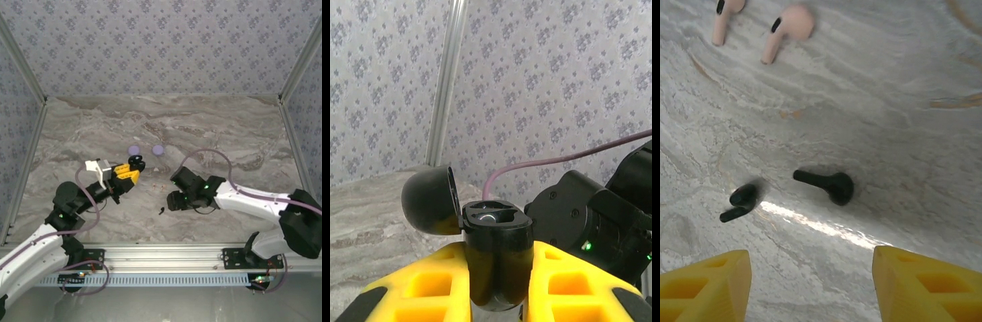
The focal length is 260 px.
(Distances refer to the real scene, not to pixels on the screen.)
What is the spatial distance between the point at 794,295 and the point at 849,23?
5.93 inches

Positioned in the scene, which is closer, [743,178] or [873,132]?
[873,132]

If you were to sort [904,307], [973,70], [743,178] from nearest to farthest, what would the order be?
[904,307], [973,70], [743,178]

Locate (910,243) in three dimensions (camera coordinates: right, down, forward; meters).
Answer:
(0.045, 0.042, 0.133)

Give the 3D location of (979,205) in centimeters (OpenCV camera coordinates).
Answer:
(7.3, 2.1, 12.3)

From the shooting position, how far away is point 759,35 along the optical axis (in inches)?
5.40

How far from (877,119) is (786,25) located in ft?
0.202

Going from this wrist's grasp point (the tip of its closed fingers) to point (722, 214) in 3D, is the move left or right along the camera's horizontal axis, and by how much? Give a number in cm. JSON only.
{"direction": "left", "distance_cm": 5.5}

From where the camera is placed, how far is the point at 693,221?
164 millimetres

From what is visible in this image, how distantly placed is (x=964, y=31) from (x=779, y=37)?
83 mm

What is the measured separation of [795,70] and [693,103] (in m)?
0.066

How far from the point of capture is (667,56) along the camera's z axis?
0.152 m

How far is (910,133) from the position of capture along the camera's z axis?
12.6cm

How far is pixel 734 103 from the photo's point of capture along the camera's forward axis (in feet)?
0.479

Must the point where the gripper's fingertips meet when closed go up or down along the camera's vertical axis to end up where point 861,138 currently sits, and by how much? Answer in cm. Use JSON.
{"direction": "up", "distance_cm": 4.7}

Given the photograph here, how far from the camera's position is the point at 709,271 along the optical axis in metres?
0.072

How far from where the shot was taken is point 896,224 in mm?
133

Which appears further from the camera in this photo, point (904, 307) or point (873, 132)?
point (873, 132)

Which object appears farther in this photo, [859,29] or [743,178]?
[743,178]

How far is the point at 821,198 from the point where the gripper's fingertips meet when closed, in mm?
50

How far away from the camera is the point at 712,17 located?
0.467ft

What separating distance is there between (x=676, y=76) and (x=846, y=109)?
0.105 m

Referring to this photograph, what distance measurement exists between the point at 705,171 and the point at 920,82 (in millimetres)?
129

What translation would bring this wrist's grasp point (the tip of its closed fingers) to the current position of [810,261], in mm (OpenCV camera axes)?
(-2, 21, 54)

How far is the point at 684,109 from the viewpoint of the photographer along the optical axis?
0.154 metres

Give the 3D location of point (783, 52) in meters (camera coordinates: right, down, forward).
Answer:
(-0.019, -0.056, 0.135)

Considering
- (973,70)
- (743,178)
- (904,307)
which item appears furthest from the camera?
(743,178)
